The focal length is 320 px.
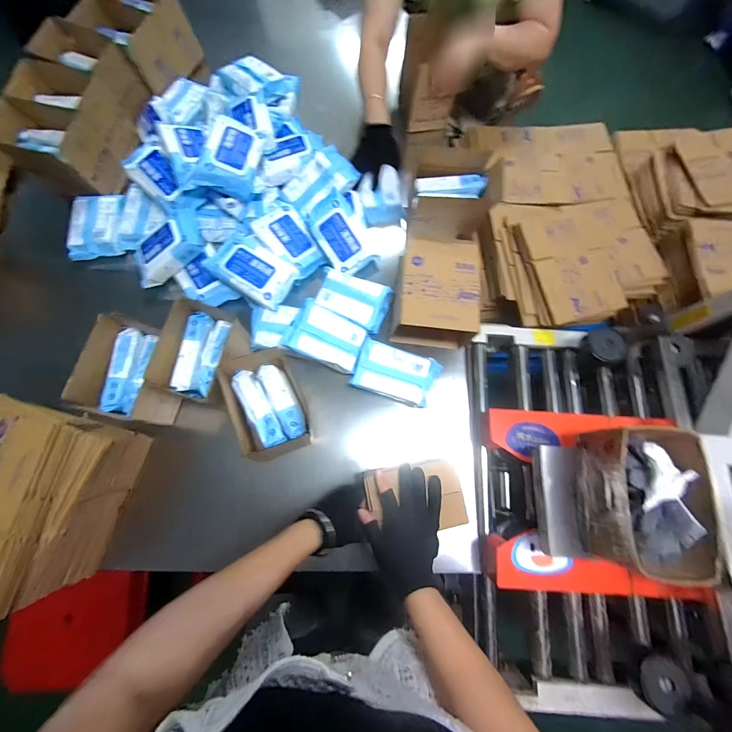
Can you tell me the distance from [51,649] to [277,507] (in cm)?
75.7

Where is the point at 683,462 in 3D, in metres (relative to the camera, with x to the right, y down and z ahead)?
(0.467, 0.142, 0.478)

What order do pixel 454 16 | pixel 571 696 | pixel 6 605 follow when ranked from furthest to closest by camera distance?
pixel 454 16 → pixel 571 696 → pixel 6 605

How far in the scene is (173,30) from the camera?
33.78 inches

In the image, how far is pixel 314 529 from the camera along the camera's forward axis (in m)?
0.43

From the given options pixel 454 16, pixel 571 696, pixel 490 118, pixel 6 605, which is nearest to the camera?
pixel 6 605

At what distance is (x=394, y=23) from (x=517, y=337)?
0.90m

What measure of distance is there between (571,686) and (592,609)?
0.14m

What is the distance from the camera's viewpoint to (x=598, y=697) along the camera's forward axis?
0.58 metres

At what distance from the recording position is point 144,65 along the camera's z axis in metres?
0.82

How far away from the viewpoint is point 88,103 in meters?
0.72

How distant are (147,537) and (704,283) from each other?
1312mm

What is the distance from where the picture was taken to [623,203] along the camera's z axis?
95.2 cm

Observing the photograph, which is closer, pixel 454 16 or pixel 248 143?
pixel 248 143

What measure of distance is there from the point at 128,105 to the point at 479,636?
1.44m

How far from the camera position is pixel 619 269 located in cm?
86.7

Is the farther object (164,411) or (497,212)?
(497,212)

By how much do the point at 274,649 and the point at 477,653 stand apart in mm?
251

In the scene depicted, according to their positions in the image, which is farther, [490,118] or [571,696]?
[490,118]

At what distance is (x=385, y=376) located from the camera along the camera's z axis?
649mm

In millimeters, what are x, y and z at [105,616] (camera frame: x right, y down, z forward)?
(-723, 694, 901)

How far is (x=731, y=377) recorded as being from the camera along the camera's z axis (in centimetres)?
57.8

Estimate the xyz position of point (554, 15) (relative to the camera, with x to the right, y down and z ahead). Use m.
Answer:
(0.464, -0.861, 0.798)
